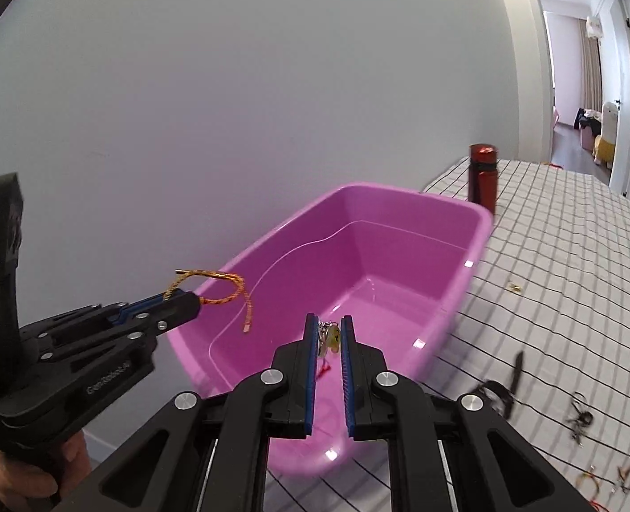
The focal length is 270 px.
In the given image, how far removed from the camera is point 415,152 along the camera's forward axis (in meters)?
0.642

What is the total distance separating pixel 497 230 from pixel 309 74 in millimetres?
504

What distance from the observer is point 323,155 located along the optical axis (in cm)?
46.6

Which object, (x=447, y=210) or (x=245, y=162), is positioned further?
(x=245, y=162)

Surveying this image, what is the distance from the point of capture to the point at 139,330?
0.116 metres

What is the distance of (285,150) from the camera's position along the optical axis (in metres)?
0.412

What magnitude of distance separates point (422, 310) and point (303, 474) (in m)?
0.343

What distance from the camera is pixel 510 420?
238mm

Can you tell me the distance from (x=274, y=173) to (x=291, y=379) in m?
0.380

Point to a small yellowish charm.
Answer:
(332, 337)

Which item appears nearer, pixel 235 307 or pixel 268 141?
pixel 235 307

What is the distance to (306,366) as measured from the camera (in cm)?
8.7

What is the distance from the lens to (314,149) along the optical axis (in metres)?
0.448

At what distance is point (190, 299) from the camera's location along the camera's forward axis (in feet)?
0.530

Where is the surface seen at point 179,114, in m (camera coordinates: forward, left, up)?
(0.289, 0.177, 0.182)

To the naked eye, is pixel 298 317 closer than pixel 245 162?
No

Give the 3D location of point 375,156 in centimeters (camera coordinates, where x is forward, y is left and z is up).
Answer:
(55.3, -12.8, 21.3)

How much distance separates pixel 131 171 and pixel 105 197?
0.046m
